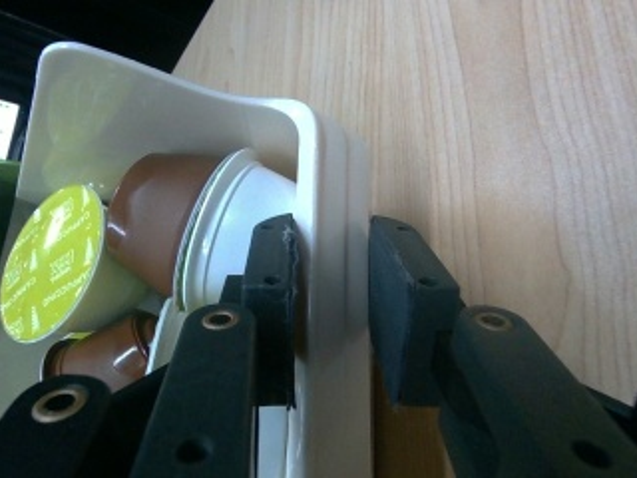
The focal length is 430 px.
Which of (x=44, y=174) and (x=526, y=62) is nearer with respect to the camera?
(x=526, y=62)

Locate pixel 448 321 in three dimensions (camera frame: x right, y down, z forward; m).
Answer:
(0.022, 0.014, 0.074)

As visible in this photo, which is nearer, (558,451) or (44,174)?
(558,451)

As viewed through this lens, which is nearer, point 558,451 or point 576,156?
point 558,451

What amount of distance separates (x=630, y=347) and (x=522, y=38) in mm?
88

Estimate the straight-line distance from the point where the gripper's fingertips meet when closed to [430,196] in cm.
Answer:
5.2

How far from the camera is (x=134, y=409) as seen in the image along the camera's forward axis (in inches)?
2.45

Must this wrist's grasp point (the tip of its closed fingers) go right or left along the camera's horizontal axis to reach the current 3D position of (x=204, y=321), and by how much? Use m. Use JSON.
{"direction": "left", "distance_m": 0.021}

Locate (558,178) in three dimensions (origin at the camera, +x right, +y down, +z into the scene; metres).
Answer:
(0.060, -0.015, 0.113)

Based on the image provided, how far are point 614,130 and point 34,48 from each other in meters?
2.071

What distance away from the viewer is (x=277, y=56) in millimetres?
273

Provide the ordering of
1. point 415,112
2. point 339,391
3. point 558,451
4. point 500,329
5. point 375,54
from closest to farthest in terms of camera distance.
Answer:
point 558,451, point 500,329, point 339,391, point 415,112, point 375,54

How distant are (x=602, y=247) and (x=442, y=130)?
0.064 m

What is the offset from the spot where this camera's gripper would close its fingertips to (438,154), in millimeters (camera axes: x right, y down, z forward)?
(38, -36, 33)

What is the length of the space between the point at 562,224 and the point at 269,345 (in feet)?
0.261

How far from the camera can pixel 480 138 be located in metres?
0.134

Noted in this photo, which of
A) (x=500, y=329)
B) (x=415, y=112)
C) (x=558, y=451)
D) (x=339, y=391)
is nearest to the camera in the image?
(x=558, y=451)

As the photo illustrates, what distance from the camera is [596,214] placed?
0.104m

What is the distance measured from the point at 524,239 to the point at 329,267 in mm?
57

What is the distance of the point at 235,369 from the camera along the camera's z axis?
0.060 metres

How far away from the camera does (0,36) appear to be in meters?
1.568

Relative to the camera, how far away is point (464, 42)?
147 mm

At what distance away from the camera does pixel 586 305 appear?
102 millimetres

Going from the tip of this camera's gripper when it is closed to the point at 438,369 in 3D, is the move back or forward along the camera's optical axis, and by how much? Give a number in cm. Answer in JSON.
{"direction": "back", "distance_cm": 3.8}

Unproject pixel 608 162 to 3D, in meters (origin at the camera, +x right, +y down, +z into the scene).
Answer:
(0.067, -0.018, 0.104)

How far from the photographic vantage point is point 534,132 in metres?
0.120

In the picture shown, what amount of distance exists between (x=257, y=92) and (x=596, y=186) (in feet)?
0.755
